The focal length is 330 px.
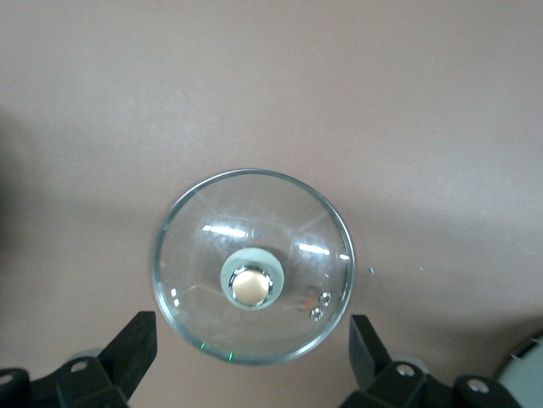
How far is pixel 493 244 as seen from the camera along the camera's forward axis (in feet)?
1.297

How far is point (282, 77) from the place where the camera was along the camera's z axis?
14.60 inches

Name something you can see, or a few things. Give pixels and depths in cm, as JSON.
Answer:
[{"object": "lid", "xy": [254, 230], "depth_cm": 39.2}]

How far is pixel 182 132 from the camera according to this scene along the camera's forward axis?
1.241ft

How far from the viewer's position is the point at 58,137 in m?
0.379

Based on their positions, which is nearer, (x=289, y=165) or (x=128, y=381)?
(x=128, y=381)

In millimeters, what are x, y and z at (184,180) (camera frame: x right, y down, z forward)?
(-105, -32, 385)

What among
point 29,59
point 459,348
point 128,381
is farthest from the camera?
point 459,348

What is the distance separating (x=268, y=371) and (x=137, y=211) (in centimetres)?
25.7

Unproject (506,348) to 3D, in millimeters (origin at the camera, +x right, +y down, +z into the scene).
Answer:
(293, 178, 411)

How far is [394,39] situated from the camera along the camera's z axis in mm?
366

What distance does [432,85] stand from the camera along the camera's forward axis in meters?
0.372

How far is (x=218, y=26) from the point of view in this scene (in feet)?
1.195

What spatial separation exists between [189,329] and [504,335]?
39.5 cm

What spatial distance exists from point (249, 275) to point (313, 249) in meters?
0.092

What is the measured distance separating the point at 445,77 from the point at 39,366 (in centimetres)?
60.6

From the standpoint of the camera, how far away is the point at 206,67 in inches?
14.55
